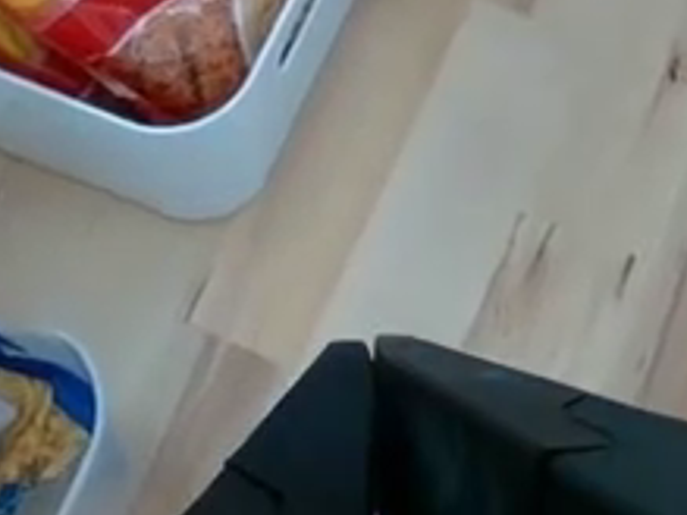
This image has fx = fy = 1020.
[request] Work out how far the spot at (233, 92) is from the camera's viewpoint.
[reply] 11.2 inches from the camera.
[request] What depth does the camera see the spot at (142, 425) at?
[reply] Roughly 12.4 inches.
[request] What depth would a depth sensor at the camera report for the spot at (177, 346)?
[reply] Depth: 12.8 inches.
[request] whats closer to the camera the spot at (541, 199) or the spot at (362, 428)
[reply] The spot at (362, 428), by the look of it.
